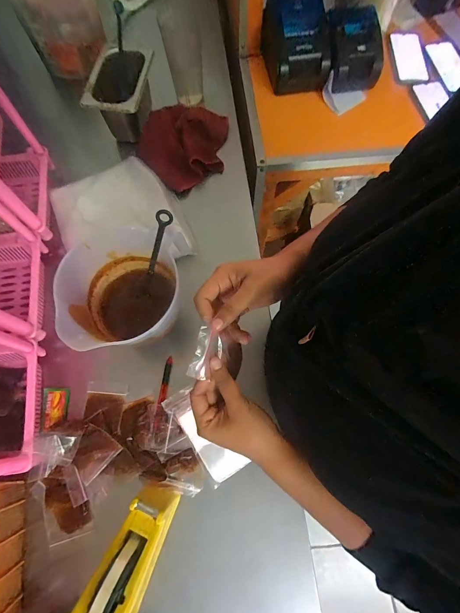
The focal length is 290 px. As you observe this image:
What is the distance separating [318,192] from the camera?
3.596ft

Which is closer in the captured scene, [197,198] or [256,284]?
[256,284]

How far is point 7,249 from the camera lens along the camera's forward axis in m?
0.563

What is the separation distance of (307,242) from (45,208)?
0.508 metres

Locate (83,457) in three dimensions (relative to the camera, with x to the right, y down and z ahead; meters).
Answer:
(-0.231, 0.242, 0.441)

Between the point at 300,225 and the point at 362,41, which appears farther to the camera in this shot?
the point at 300,225

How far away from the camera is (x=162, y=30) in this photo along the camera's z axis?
565mm

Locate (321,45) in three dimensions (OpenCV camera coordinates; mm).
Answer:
(207, -585, 720)

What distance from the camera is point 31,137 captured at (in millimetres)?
590

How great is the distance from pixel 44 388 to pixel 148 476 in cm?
23.2

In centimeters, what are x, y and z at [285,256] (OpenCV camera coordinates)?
(6.4, -5.4, 34.7)

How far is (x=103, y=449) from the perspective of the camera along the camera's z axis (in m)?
0.447

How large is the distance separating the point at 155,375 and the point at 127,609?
316mm

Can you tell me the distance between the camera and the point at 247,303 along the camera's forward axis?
312mm

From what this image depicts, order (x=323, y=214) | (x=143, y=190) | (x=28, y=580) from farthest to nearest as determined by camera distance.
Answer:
(x=323, y=214) → (x=143, y=190) → (x=28, y=580)

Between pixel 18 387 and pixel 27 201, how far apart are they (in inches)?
15.94

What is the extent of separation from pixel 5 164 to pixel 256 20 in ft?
2.133

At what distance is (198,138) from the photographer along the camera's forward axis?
2.234ft

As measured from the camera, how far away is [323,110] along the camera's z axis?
888mm

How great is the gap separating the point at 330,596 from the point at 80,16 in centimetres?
199.1

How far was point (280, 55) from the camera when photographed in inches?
28.02

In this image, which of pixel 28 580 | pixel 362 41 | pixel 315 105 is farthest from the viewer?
pixel 315 105

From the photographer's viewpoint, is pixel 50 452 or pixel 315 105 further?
pixel 315 105
